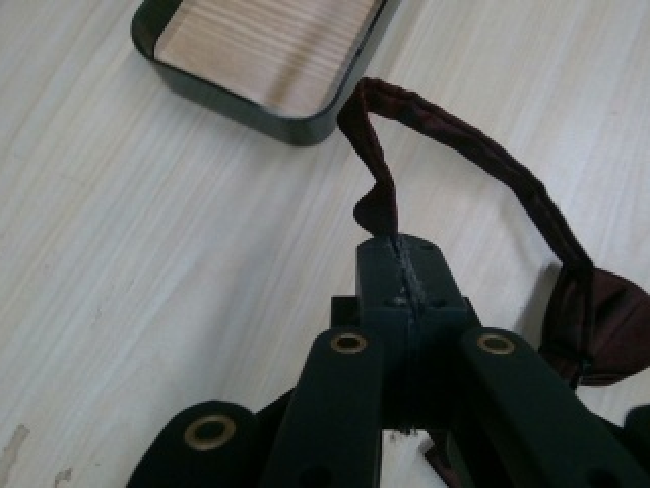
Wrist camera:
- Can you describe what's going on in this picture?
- A dark gripper reaches in from the bottom of the view, with a dark reddish-brown strip of fabric at its closed tips. The fabric arches over to the right, where it widens into a broader piece. Near the top is part of a dark green, round-cornered tray or box with a wood-look panel inside.
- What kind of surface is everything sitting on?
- A pale, wood-grained surface
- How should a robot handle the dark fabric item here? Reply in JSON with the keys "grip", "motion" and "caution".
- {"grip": "pinch the narrow strip firmly between the fingertips", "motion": "lift slowly and let the loose part hang", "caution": "keep the fabric from catching on the gripper's joints"}
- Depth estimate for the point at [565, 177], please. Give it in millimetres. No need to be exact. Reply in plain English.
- 213 millimetres or so.
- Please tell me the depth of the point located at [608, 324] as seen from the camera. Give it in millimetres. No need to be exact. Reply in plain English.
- Close to 183 millimetres.
